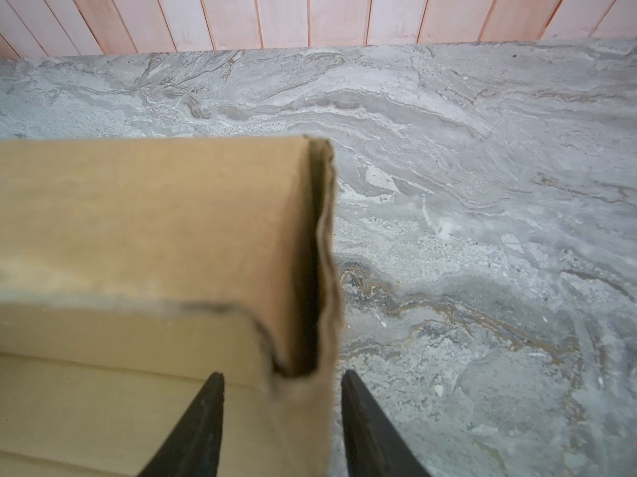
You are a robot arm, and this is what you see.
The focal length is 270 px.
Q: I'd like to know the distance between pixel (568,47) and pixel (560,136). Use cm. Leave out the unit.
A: 14.5
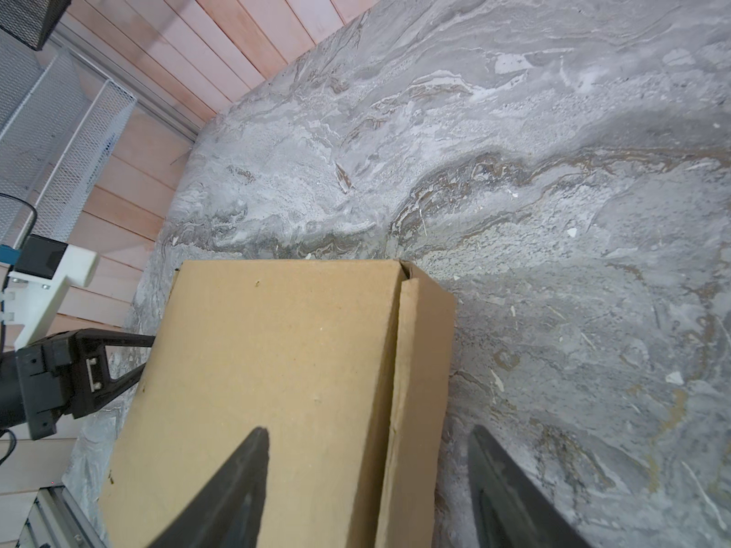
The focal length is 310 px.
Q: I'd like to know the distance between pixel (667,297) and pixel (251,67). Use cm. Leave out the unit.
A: 67.9
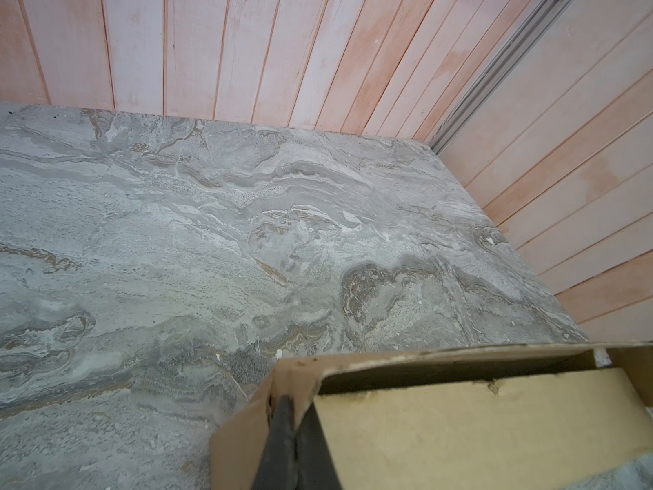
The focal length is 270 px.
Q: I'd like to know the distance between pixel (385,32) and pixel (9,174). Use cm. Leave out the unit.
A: 57.4
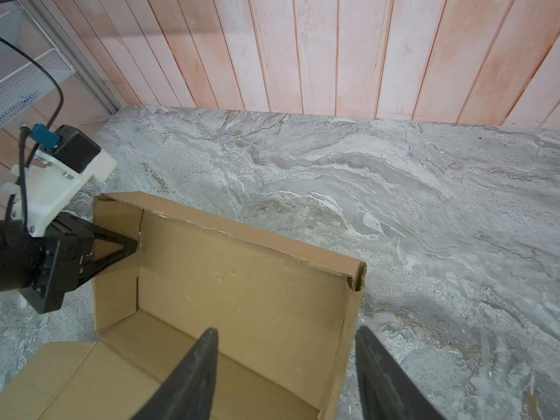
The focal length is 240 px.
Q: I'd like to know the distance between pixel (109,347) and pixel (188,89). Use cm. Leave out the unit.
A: 50.4
